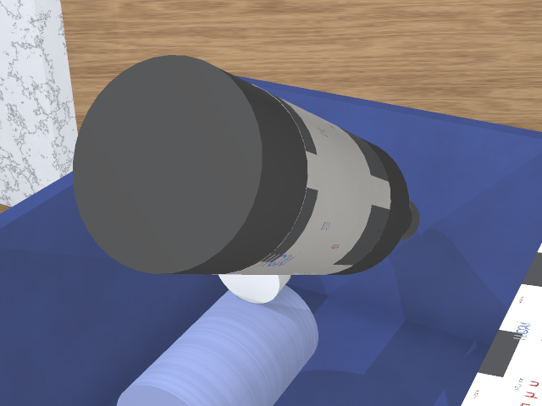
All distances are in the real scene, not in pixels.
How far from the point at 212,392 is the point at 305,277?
25.0cm

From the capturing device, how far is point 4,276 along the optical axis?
43.4 centimetres

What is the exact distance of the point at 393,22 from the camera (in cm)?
310.9

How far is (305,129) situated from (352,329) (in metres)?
0.33

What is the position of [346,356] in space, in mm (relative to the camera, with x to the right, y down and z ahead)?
(54, 110, 590)

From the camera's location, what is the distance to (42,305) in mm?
467

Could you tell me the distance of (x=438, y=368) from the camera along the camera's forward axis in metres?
0.58

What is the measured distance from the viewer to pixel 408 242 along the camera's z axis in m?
0.60

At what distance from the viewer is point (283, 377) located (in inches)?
18.23

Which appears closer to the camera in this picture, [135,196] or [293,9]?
[135,196]

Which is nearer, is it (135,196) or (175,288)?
(135,196)

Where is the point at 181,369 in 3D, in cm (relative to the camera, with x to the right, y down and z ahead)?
(-4.6, 8.6, 42.4)

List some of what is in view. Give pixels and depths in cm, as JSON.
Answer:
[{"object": "bottle", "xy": [230, 179], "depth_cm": 27.2}]

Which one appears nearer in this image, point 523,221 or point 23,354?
point 23,354

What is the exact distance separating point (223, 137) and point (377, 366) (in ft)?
1.14

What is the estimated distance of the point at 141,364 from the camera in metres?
0.58

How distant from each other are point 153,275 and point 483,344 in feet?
0.80

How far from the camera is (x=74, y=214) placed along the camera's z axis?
1.551ft
